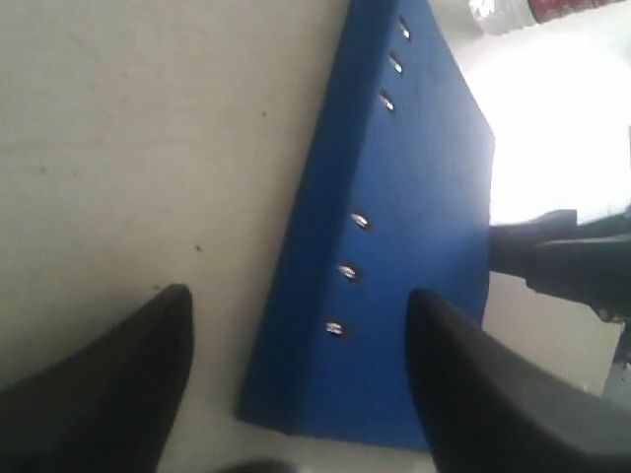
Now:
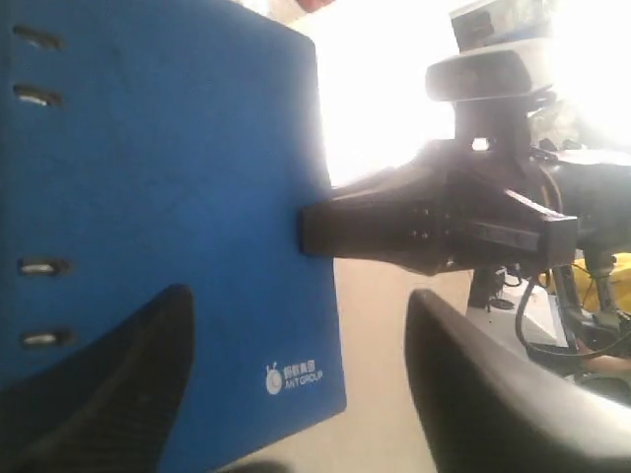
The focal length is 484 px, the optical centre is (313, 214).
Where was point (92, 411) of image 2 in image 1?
on the gripper
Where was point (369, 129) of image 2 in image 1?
[560, 146]
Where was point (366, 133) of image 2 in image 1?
[557, 150]
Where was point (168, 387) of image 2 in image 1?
on the gripper
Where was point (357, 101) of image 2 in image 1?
[554, 114]
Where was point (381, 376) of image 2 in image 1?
hidden
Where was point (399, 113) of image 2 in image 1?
[590, 134]
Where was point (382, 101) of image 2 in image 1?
[576, 117]
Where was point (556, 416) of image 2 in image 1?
on the gripper
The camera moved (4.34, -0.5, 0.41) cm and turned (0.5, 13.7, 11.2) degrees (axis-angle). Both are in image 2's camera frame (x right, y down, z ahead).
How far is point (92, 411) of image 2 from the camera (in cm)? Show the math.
Same point in image 1: it moves with the camera, so can't triangulate
Depth: about 6.5 cm
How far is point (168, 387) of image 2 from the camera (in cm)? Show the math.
Same point in image 1: it moves with the camera, so can't triangulate
Depth: about 10.1 cm
